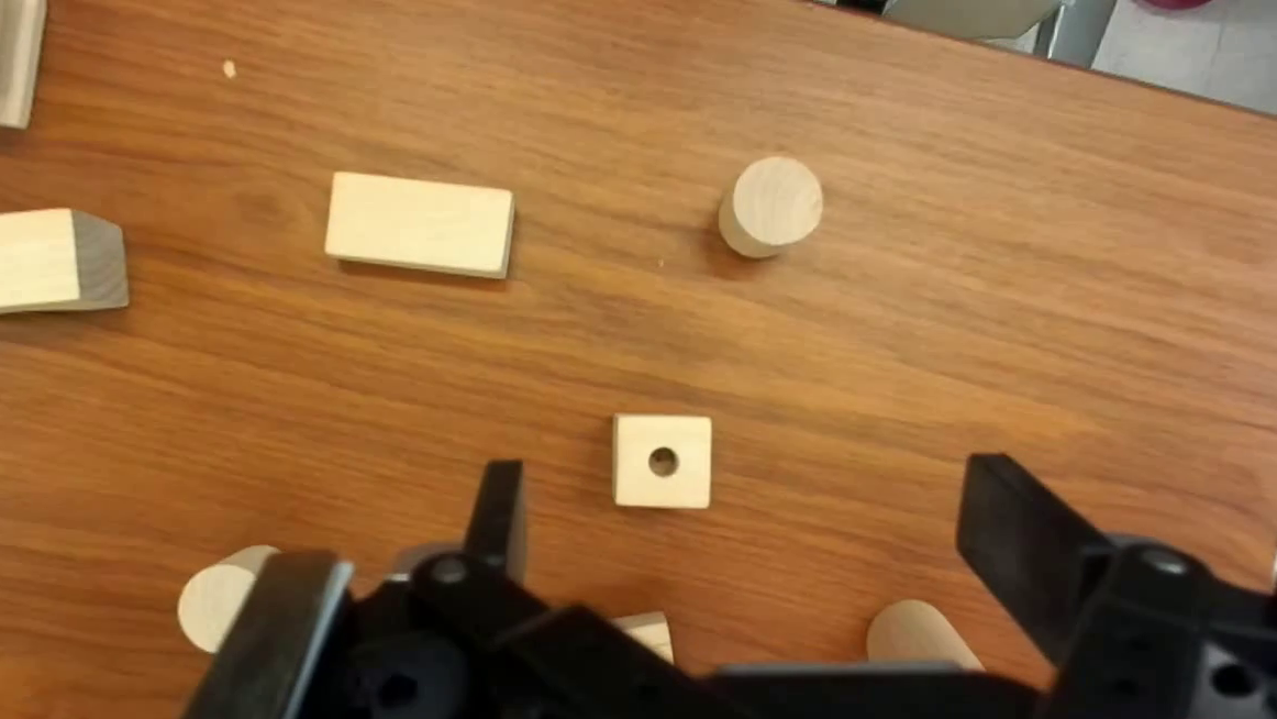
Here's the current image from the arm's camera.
1. How far away from the viewer does the cube sit? Tell me briefly.
From the viewpoint of this photo, the cube is 250 mm away.
2. need width of the cube
Tell me briefly.
The breadth of the cube is about 31 mm.
